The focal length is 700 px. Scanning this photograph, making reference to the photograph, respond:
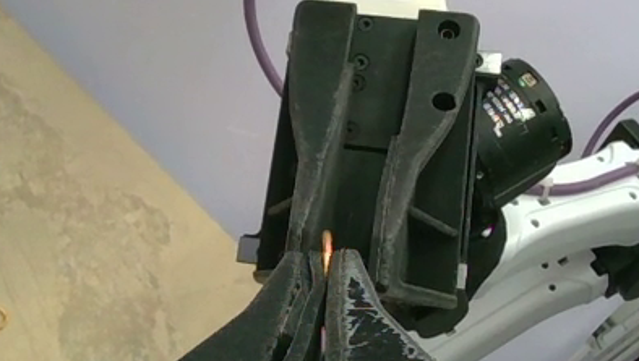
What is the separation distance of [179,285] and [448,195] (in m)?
0.532

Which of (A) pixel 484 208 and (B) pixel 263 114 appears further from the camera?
(B) pixel 263 114

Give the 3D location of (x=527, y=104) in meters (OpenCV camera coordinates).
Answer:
(0.100, -0.037, 0.328)

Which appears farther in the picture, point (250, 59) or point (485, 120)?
point (250, 59)

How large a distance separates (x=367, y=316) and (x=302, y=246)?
67 millimetres

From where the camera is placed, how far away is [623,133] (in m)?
0.503

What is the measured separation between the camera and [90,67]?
86.9 cm

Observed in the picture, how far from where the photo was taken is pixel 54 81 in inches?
32.07

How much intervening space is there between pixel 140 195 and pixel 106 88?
0.564 ft

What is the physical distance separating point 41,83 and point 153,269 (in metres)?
0.260

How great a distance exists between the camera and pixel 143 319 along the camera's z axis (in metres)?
0.646

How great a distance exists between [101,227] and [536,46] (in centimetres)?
50.6

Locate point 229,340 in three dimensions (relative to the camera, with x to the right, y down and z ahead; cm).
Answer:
(-1.2, 2.1, 9.5)

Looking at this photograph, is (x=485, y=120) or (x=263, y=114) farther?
(x=263, y=114)

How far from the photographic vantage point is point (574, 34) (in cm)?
76.5

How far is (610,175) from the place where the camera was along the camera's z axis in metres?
0.461

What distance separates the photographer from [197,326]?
696 millimetres

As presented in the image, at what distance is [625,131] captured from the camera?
50.3 centimetres

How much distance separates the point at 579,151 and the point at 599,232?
14.87 inches

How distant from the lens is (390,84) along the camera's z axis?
9.65 inches

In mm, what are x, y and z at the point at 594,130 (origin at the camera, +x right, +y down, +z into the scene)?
(323, -59, 795)

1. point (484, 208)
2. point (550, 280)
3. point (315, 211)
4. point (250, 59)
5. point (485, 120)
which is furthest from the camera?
point (250, 59)

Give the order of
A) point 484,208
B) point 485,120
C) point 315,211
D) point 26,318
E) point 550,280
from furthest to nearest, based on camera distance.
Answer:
1. point 26,318
2. point 550,280
3. point 484,208
4. point 485,120
5. point 315,211
